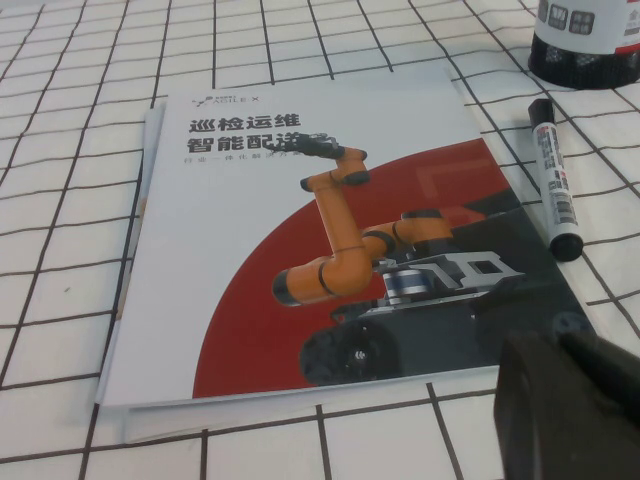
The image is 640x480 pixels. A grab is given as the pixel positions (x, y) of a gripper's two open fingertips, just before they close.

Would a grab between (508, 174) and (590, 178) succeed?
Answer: Yes

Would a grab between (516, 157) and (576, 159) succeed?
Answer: Yes

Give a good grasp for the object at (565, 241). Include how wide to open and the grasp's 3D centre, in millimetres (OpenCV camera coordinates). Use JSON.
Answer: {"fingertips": [[516, 171], [581, 173]], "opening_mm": 36, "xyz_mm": [137, -44, 356]}

